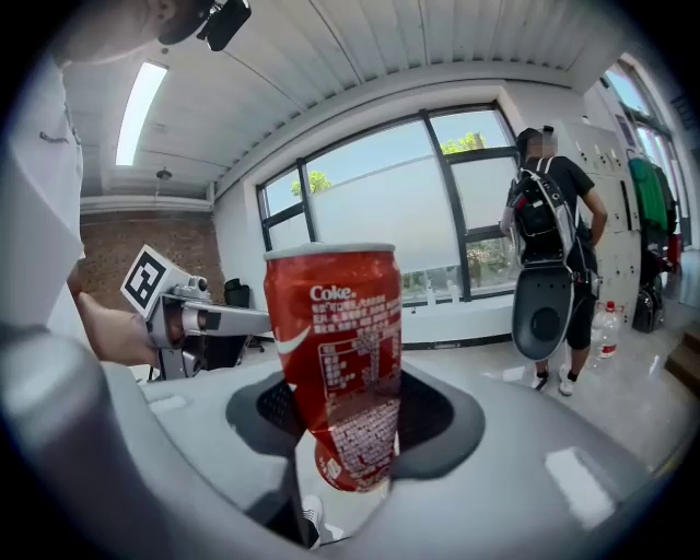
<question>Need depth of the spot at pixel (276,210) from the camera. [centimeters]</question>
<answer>222</answer>
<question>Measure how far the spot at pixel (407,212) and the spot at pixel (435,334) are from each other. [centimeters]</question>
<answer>122</answer>
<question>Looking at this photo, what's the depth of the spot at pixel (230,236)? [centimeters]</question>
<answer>229</answer>
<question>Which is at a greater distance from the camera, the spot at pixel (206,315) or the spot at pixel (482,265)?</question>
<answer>spot at pixel (482,265)</answer>
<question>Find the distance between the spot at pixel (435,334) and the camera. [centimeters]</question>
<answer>140</answer>
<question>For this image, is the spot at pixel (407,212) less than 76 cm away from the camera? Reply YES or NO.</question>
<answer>NO</answer>
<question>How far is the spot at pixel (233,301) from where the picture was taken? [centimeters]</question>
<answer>217</answer>
